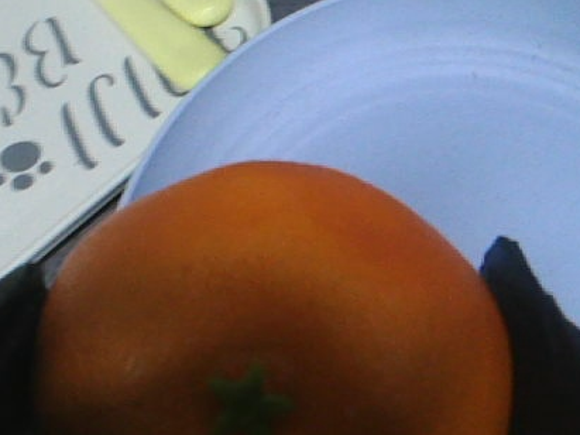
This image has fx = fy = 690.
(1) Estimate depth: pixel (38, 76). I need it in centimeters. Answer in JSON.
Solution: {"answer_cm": 26.1}
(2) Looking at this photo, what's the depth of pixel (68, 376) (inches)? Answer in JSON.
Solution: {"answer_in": 3.6}
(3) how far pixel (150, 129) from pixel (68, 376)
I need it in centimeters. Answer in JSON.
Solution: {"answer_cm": 17.1}
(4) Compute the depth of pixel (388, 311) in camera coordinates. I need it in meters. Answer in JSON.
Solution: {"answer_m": 0.087}
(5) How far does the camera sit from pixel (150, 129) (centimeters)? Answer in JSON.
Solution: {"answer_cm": 25.1}
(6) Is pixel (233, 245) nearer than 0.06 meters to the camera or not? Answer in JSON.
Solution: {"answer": false}
